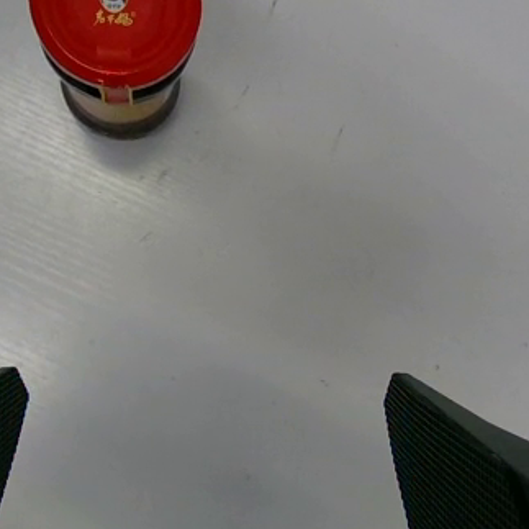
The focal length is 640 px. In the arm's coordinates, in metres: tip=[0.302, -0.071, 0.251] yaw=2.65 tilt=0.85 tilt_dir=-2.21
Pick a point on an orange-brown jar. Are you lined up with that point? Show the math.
Orange-brown jar: at (115, 10)
Spot straight below the gripper: (157, 318)
Offset right in the image ≈ -0.022 m
Offset up in the image ≈ 0.126 m
Image right, in the arm's axes = (cos(yaw), sin(yaw)) = (cos(2.65), sin(2.65)) = (-0.882, 0.472)
Image up, in the arm's axes = (-sin(yaw), cos(yaw)) = (-0.472, -0.882)
Move = offset right * image right + offset up * image up = -0.022 * (-0.882, 0.472) + 0.126 * (-0.472, -0.882) = (-0.040, -0.122) m
Target = tip + move = (0.302, -0.071) + (-0.040, -0.122) = (0.262, -0.193) m
Distance to move = sqrt((-0.040)^2 + (-0.122)^2) = 0.128 m
Lined up (within 0.02 m)? 0.128 >= 0.02, so no
